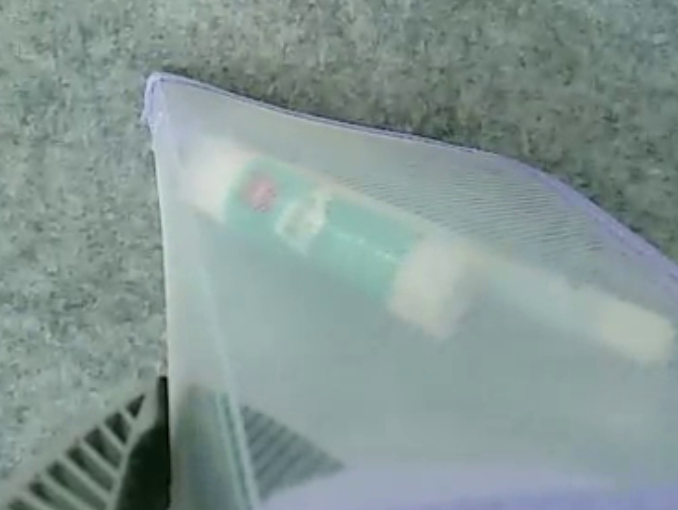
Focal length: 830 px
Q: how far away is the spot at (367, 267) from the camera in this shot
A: 21.9 cm
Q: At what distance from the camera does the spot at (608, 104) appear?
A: 29.7 cm
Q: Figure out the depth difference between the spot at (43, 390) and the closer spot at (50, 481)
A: 15.3 cm
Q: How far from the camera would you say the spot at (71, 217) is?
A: 25.6 cm
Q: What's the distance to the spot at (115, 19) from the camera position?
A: 26.0 cm
